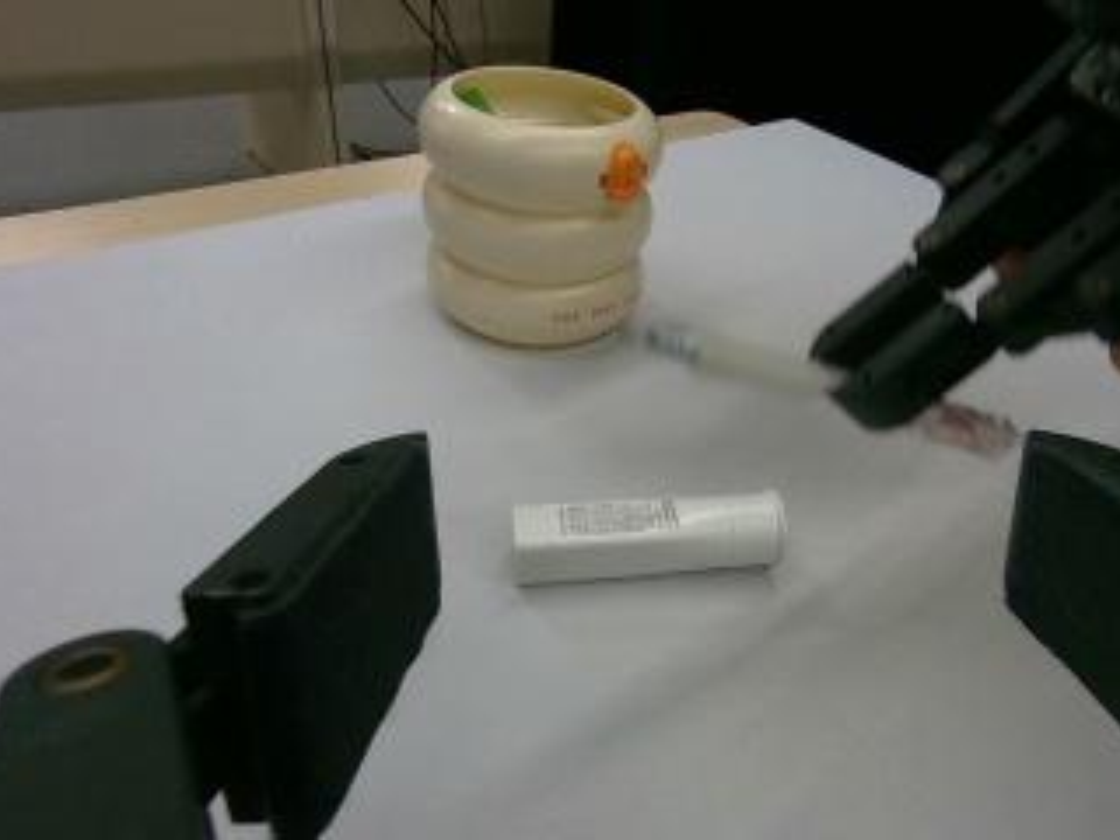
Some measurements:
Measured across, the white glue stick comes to 0.024 m.
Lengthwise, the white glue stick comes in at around 0.085 m.
